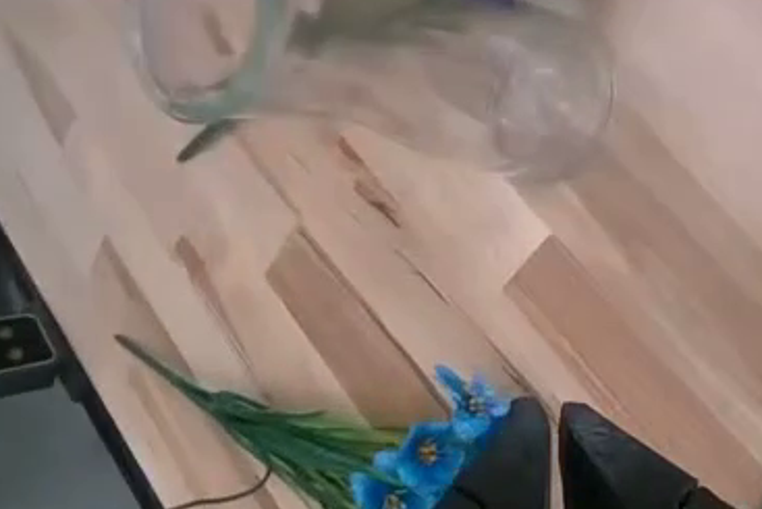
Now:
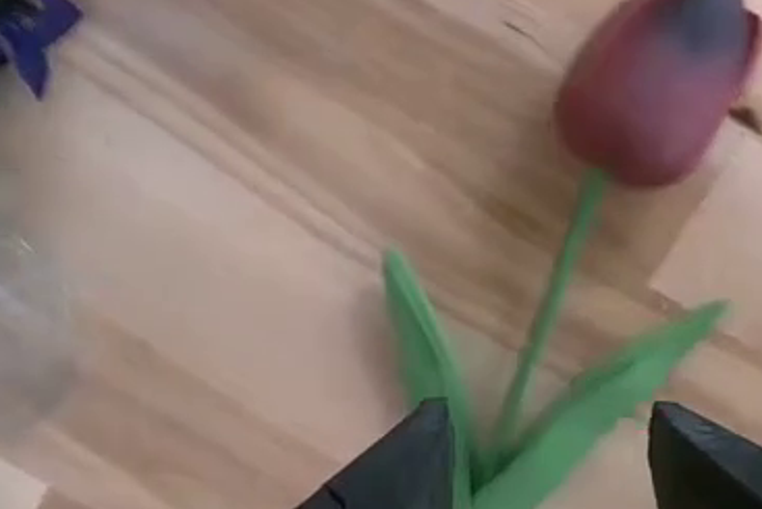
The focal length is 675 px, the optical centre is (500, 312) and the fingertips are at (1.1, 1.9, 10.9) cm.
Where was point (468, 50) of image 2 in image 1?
out of view
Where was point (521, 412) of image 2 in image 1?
out of view
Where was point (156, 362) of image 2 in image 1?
[662, 156]
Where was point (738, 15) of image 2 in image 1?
out of view
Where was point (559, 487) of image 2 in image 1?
out of view
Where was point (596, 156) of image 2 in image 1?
out of view
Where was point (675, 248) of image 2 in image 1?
out of view
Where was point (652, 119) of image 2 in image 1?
out of view
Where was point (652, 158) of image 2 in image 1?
out of view
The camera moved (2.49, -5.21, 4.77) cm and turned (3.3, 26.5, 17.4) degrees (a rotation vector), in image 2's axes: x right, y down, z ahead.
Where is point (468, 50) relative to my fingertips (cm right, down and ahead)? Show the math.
Match in image 1: out of view, so can't triangulate
Depth by eye ≈ 16.6 cm
Right of the camera = (x - centre x) * depth / focal length = (468 - 500) * 16.6 / 675 = -0.8 cm
Down from the camera = (y - centre y) * depth / focal length = (50 - 312) * 16.6 / 675 = -6.4 cm
From the fingertips = (right, down, depth) - fingertips = (-0.8, -6.4, 16.6) - (1.1, 1.9, 10.9) = (-1.9, -8.3, 5.7) cm
Would the fingertips close on that exact spot? no
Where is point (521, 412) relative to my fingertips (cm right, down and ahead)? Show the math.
Match in image 1: out of view, so can't triangulate
Depth by eye ≈ 17.9 cm
Right of the camera = (x - centre x) * depth / focal length = (521 - 500) * 17.9 / 675 = 0.6 cm
Down from the camera = (y - centre y) * depth / focal length = (412 - 312) * 17.9 / 675 = 2.7 cm
From the fingertips = (right, down, depth) - fingertips = (0.6, 2.7, 17.9) - (1.1, 1.9, 10.9) = (-0.5, 0.8, 7.0) cm
Would the fingertips close on that exact spot? no
